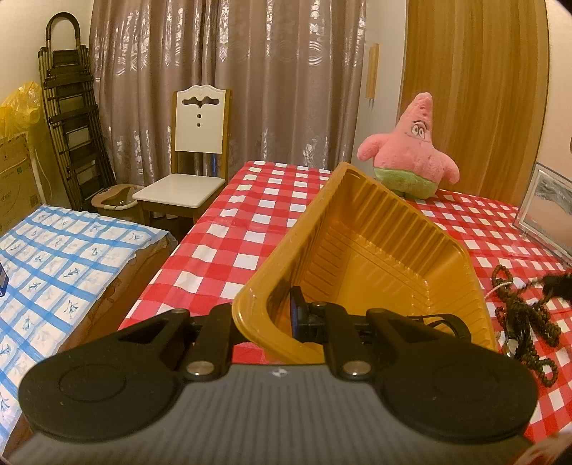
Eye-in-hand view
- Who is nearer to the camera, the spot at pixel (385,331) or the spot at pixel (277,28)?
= spot at pixel (385,331)
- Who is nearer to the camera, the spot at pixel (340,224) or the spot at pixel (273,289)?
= spot at pixel (273,289)
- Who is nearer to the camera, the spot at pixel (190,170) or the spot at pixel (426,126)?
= spot at pixel (426,126)
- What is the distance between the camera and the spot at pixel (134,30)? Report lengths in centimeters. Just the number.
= 117.0
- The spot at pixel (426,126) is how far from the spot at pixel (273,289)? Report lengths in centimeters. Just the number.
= 55.9
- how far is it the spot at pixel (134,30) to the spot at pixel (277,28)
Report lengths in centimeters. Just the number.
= 93.7
